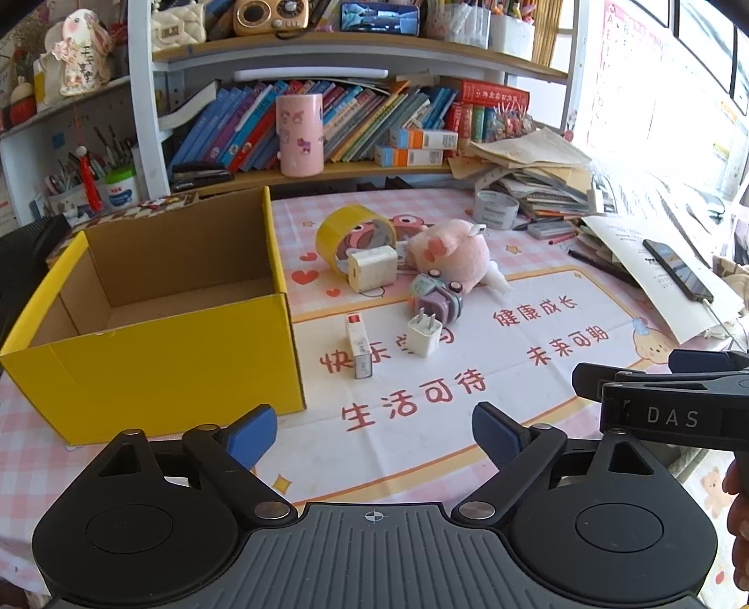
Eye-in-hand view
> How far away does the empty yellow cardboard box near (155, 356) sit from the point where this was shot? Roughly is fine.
19 cm
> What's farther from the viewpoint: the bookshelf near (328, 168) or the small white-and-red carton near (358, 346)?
the bookshelf
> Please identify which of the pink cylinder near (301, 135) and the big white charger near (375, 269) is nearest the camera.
the big white charger
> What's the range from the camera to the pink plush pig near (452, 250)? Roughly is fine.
36 cm
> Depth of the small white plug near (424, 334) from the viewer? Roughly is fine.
31 cm
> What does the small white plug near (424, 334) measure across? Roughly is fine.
3 cm
